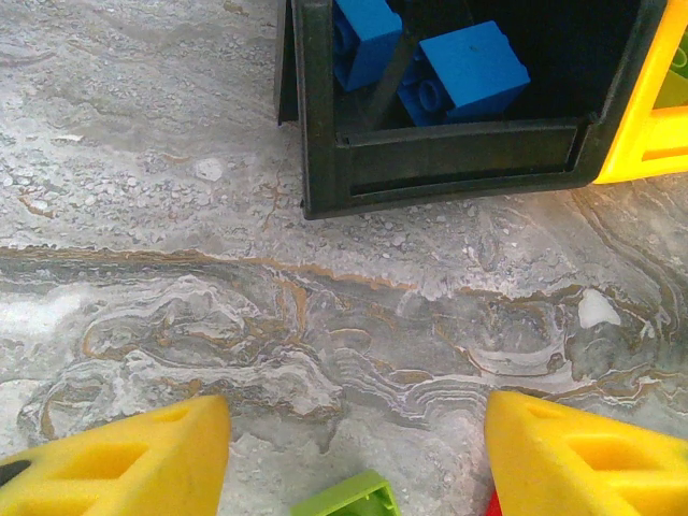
1. Which horizontal and vertical shift centers the end effector on the black rectangular plastic bin @ <450, 161>?
Right by 3.4 centimeters and up by 3.8 centimeters.
2. how far ahead along the gripper direction is the black rectangular plastic bin @ <450, 161>
~8.2 centimeters.
